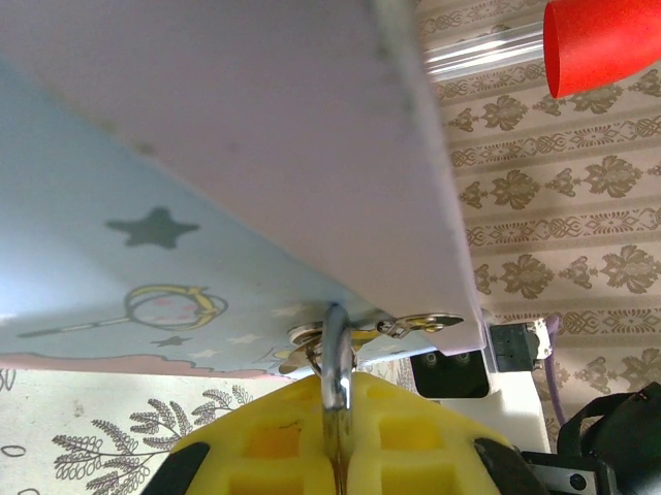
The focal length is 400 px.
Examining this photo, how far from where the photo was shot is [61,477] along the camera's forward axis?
0.316 feet

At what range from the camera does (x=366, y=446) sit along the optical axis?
0.205 feet

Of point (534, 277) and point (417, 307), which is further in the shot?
point (534, 277)

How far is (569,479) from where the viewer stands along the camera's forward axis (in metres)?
0.163

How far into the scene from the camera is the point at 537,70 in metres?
0.674

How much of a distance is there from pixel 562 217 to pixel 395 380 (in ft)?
1.254

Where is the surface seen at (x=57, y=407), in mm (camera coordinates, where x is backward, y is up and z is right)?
(-97, -39, -67)

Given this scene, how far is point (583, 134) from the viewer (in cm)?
62.3

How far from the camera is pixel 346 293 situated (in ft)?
0.239

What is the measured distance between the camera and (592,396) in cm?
53.0

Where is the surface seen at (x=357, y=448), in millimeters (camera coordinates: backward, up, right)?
(-62, -31, 4)

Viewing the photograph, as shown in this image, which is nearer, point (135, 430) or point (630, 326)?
point (135, 430)

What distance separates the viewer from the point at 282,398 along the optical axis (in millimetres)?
78

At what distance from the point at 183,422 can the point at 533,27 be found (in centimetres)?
77.0

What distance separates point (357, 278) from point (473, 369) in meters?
0.151

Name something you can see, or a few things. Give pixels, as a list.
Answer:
- pale blue tin (187,197)

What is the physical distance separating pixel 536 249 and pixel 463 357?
47.5 centimetres

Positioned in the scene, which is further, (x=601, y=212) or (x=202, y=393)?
(x=601, y=212)
